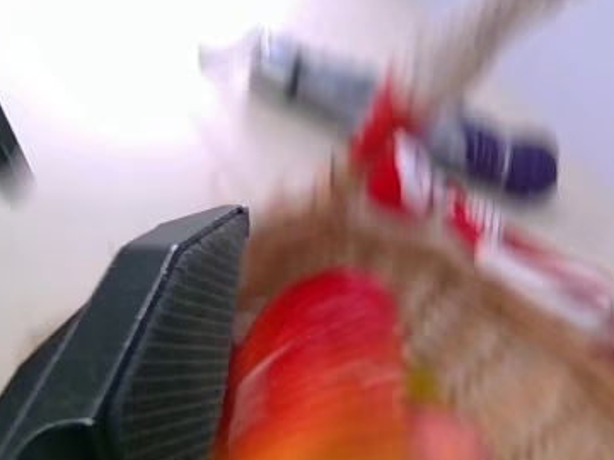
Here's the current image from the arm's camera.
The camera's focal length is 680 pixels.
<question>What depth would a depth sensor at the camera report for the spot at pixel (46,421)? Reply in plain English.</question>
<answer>The spot at pixel (46,421) lies at roughly 0.060 metres from the camera.</answer>
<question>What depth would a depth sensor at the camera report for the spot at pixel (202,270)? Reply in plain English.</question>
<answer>The spot at pixel (202,270) lies at roughly 0.083 metres from the camera.</answer>
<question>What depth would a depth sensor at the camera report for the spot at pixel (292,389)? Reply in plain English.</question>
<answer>The spot at pixel (292,389) lies at roughly 0.177 metres from the camera.</answer>
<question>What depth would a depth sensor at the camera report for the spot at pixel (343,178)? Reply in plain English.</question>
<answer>The spot at pixel (343,178) lies at roughly 0.209 metres from the camera.</answer>
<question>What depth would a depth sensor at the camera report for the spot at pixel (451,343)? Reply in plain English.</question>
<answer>The spot at pixel (451,343) lies at roughly 0.268 metres from the camera.</answer>
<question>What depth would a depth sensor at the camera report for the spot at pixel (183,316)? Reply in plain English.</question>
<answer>The spot at pixel (183,316) lies at roughly 0.076 metres from the camera.</answer>
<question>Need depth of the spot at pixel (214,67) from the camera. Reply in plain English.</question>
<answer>By my estimate, the spot at pixel (214,67) is 0.476 metres from the camera.</answer>
